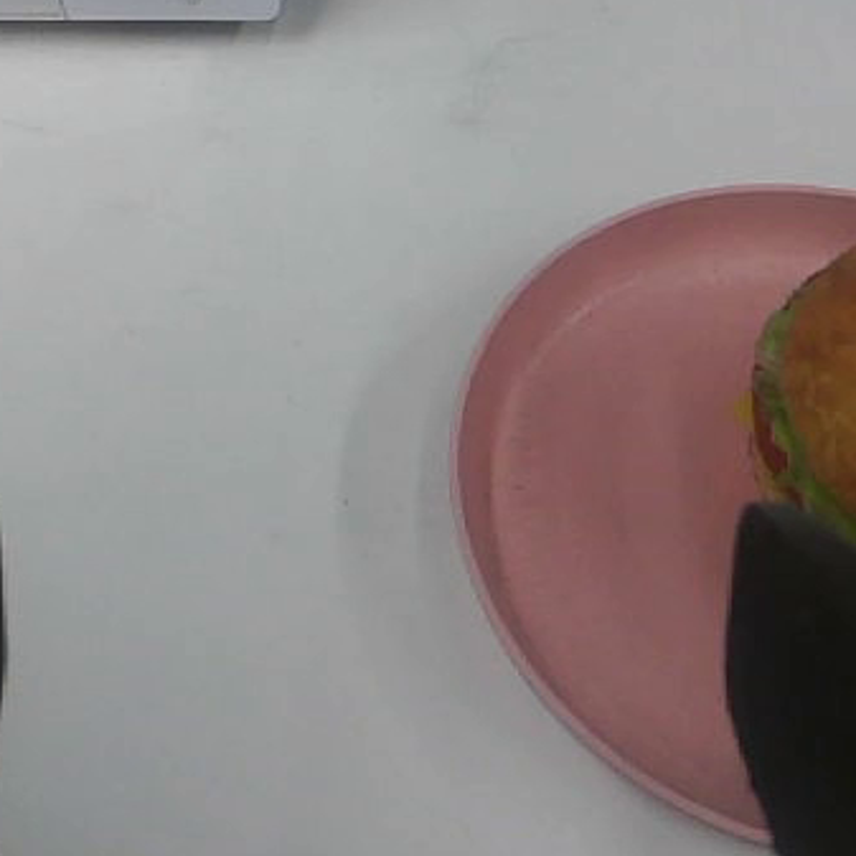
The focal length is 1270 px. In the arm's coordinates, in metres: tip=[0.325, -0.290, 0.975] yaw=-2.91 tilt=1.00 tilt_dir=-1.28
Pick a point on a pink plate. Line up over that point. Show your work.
Pink plate: at (585, 466)
Where the gripper would land: below the image
Offset right in the image ≈ 0.051 m
Offset up in the image ≈ 0.136 m
Image right, in the arm's axes = (cos(yaw), sin(yaw)) = (cos(-2.91), sin(-2.91)) = (-0.973, -0.230)
Image up, in the arm's axes = (-sin(yaw), cos(yaw)) = (0.230, -0.973)
Move = offset right × image right + offset up × image up = 0.051 × (-0.973, -0.230) + 0.136 × (0.230, -0.973) = (-0.018, -0.144) m
New position = tip + move = (0.325, -0.290) + (-0.018, -0.144) = (0.307, -0.434) m
Distance to move = √((-0.018)² + (-0.144)²) = 0.145 m
Already lined up (within 0.02 m)? 0.145 ≥ 0.02, so no
